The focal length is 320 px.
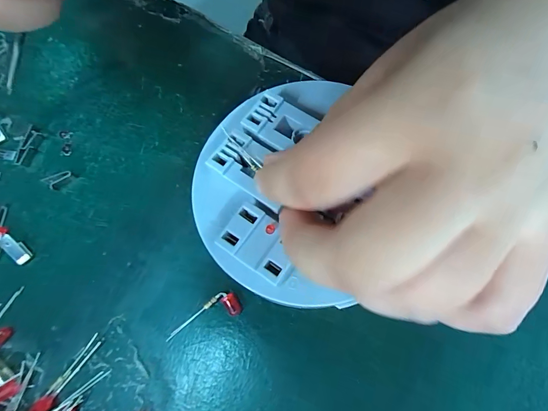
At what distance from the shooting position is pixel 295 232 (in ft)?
0.320

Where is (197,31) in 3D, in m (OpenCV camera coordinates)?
(-0.044, -0.101, 0.191)

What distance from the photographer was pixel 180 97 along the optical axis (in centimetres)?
17.8

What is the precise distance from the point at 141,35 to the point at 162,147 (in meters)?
0.078

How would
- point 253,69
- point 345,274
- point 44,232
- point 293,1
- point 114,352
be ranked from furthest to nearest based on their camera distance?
point 293,1 → point 253,69 → point 44,232 → point 114,352 → point 345,274

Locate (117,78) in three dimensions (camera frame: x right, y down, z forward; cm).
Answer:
(-8.6, -7.1, 18.7)

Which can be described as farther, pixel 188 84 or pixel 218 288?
pixel 188 84

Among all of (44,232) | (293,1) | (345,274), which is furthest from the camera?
(293,1)

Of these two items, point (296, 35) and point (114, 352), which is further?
point (296, 35)

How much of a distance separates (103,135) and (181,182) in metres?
0.052

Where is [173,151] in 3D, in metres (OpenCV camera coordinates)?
(-0.051, -0.027, 0.168)

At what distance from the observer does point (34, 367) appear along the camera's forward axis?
13.8 centimetres

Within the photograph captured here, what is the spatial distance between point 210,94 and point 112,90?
2.14 inches

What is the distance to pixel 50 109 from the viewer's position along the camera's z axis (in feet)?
0.599

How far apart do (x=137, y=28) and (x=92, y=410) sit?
0.196m

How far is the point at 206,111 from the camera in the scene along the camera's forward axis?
0.566 ft

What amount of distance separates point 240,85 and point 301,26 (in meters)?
0.127

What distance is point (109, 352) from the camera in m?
0.138

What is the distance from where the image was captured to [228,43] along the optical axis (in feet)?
0.616

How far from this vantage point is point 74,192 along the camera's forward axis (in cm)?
16.5

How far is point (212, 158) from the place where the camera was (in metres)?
0.138

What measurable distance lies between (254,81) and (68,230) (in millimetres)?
117
